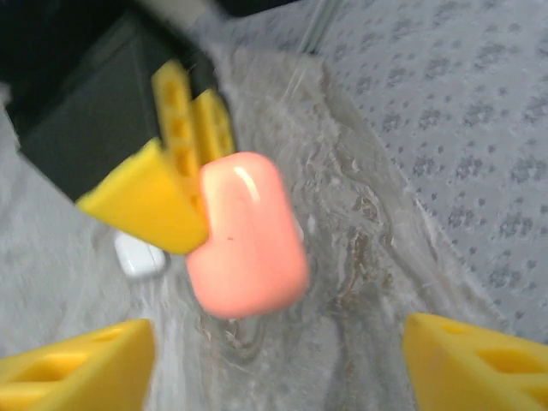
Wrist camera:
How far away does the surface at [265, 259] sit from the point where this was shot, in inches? 4.4 in
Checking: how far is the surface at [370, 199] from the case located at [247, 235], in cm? 49.1 cm
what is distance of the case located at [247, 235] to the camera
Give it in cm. 11.3 cm
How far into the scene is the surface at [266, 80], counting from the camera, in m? 0.663 m
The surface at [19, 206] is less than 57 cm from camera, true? Yes
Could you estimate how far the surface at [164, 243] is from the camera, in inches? 4.5 in
